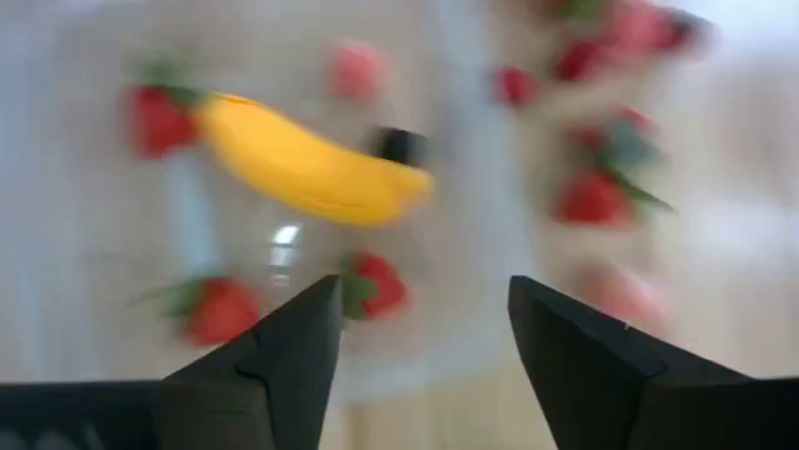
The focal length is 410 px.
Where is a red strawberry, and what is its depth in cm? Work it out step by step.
Location: (165, 130)
Edge pixels: (134, 130), (178, 107)
Span in the image = √((178 − 134)² + (130 − 107)²) = 50 px
Physical span ≈ 2.1 cm
Depth = focal length × physical span ÷ span in the image = 410 × 2.1 ÷ 50 = 17.2 cm
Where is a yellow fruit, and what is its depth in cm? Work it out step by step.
Location: (353, 188)
Edge pixels: (290, 205), (318, 137)
Span in the image = √((318 − 290)² + (205 − 137)²) = 74 px
Physical span ≈ 3.2 cm
Depth = focal length × physical span ÷ span in the image = 410 × 3.2 ÷ 74 = 17.7 cm
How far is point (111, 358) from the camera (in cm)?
19.0
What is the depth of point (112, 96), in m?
0.199
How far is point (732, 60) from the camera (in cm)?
24.8
